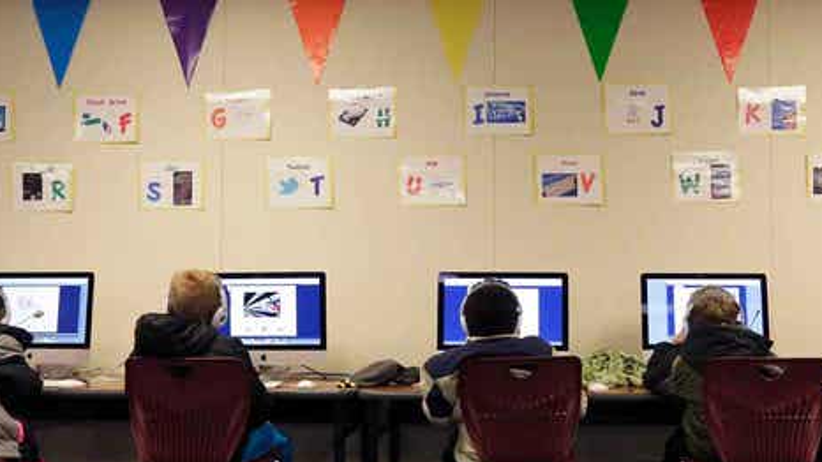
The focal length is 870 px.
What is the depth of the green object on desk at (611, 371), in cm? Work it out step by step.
Edge pixels: (583, 368), (644, 368)
True size ≈ 22.7 cm
Size in pixels = 644 - 583 = 61 px
Depth = focal length · true size / size in pixels = 870 · 22.7 / 61 = 323.8 cm
